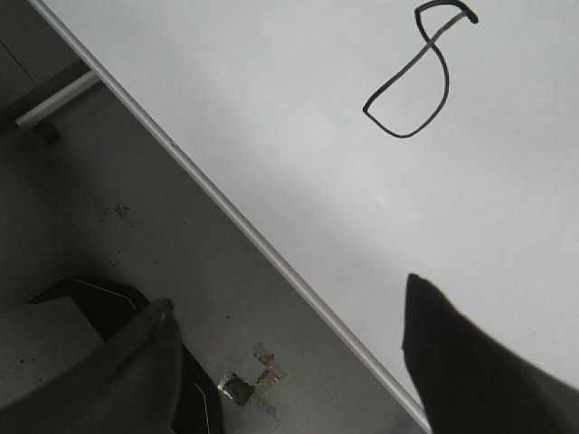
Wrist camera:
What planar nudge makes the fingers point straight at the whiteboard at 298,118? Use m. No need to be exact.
0.01 metres right / 0.01 metres up

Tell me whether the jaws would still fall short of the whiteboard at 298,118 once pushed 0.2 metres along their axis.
yes

